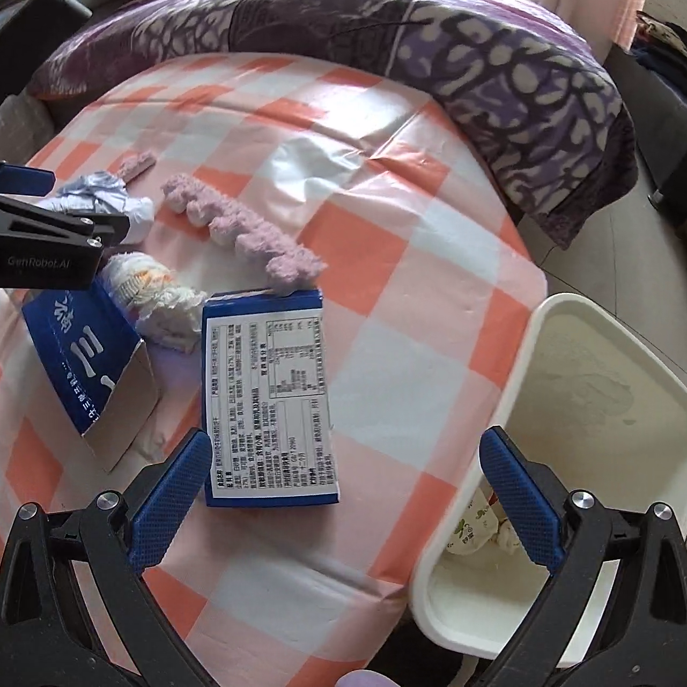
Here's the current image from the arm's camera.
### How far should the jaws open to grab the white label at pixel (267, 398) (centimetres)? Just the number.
5.0

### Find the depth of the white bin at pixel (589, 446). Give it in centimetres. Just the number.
28.1

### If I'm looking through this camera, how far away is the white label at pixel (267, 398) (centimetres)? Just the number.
13.0

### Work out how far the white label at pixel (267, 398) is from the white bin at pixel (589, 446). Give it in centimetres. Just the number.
34.9

